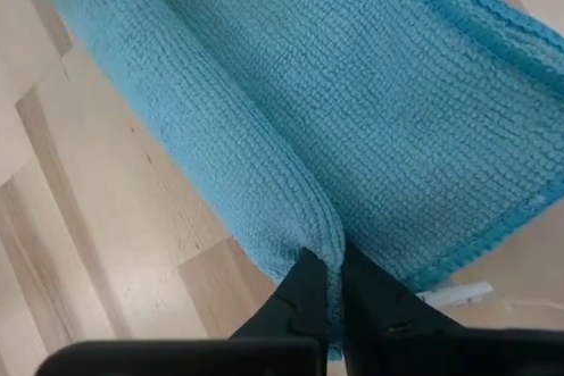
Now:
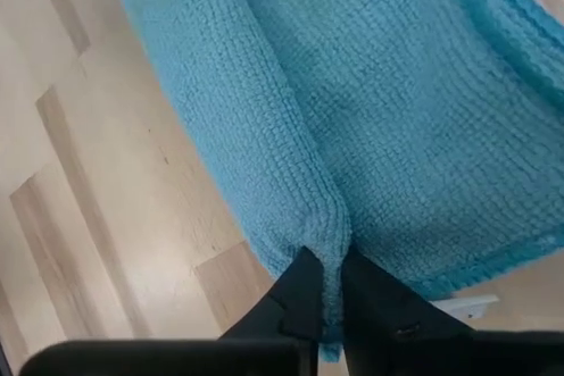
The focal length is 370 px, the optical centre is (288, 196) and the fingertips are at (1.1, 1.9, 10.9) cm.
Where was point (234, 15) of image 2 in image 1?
[183, 45]
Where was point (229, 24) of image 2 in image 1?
[181, 54]
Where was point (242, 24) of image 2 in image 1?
[193, 52]
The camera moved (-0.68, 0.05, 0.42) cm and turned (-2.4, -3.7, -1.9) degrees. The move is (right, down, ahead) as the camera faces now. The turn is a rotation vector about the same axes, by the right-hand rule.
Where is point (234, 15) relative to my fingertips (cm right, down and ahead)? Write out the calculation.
Match in image 1: (183, 45)
Lens distortion: small
Corrected for the turn = (183, 45) rotated by (2.4, 3.7, 1.9) degrees = (212, 26)
Disparity in x = 212 - 234 = -22 px
Pixels from centre = 212 - 288 = -76 px
Depth = (focal length * move right - pixels from centre * move ahead) / disparity = (370 * (-0.68) - (-76) * 0.42) / (-22) = (-251.6 - (-31.92)) / (-22) = -219.68 / (-22) = 10.0 cm
Right of the camera = (x - centre x) * depth / focal length = (234 - 288) * 10.0 / 370 = -1.5 cm
Down from the camera = (y - centre y) * depth / focal length = (15 - 196) * 10.0 / 370 = -4.9 cm
From the fingertips = (right, down, depth) - fingertips = (-1.5, -4.9, 10.0) - (1.1, 1.9, 10.9) = (-2.6, -6.8, -0.9) cm
Is that point where the fingertips would close? no
